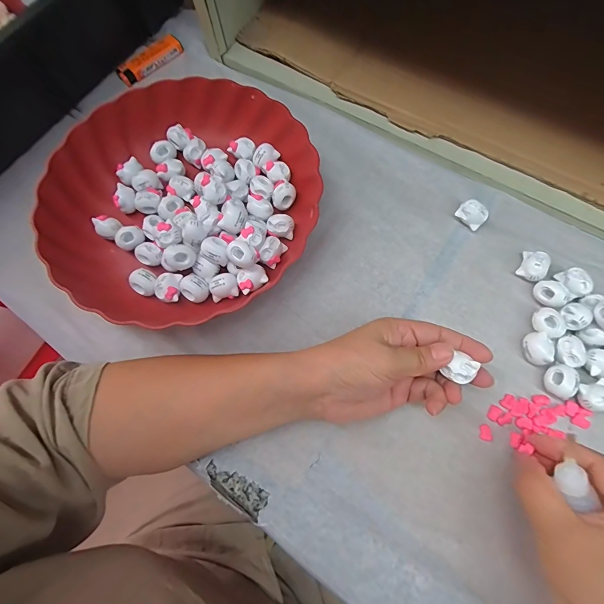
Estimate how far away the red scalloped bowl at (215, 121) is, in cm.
32.5
